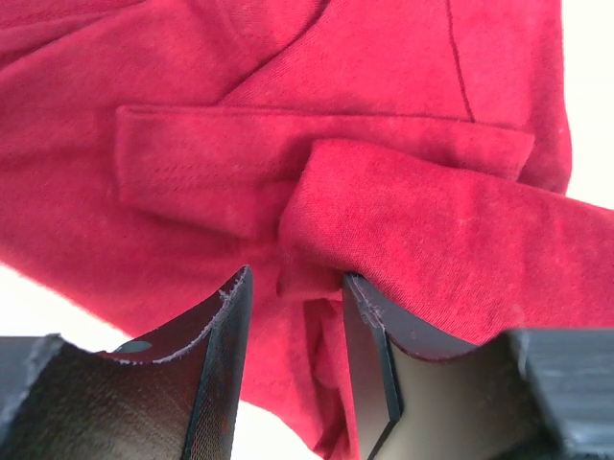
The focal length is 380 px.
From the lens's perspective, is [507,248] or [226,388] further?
[507,248]

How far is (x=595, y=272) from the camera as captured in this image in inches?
5.87

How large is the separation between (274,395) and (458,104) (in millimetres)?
162

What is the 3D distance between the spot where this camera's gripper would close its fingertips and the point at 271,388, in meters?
0.06

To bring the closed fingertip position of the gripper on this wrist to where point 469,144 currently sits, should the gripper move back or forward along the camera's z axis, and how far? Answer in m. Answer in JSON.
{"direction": "forward", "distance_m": 0.026}

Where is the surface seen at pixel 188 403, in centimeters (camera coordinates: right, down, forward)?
(-2.0, 2.9, 6.2)

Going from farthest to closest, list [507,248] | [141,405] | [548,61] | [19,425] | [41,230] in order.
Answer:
[548,61]
[507,248]
[41,230]
[141,405]
[19,425]

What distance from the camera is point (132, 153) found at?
0.408 feet

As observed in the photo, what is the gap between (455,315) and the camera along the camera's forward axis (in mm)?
136

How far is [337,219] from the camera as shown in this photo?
0.445 feet

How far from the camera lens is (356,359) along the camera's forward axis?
0.356ft

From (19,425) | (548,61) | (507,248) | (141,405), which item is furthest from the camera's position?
(548,61)

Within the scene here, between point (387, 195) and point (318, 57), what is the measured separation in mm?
61

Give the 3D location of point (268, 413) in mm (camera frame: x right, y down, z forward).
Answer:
(-20, 92, 190)

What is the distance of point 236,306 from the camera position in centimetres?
10.8

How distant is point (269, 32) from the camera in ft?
0.45

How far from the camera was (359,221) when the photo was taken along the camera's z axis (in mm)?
137

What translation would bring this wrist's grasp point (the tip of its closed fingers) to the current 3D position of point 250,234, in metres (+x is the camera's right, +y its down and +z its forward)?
(-0.019, -0.017, 0.001)

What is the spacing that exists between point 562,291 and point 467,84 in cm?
9.8

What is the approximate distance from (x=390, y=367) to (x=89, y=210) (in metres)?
0.11

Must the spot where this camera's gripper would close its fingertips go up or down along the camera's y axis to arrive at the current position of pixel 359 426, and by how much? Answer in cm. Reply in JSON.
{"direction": "down", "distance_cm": 3.6}

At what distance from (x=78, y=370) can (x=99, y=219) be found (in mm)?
104

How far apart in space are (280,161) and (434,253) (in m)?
0.07

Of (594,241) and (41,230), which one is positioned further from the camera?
(594,241)

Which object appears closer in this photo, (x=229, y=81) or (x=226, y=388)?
(x=226, y=388)

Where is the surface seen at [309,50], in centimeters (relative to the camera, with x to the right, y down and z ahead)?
(0.1, -7.1, 14.5)

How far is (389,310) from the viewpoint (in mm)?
98
